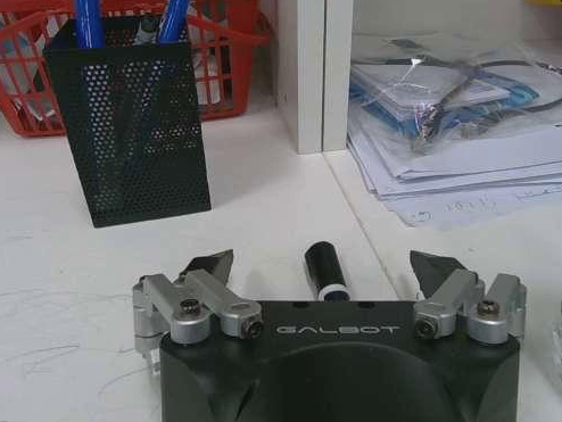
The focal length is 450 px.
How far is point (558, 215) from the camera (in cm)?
28.0
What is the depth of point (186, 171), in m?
0.266
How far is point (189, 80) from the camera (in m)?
0.240
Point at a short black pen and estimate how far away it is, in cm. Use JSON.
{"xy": [325, 276], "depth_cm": 21.3}
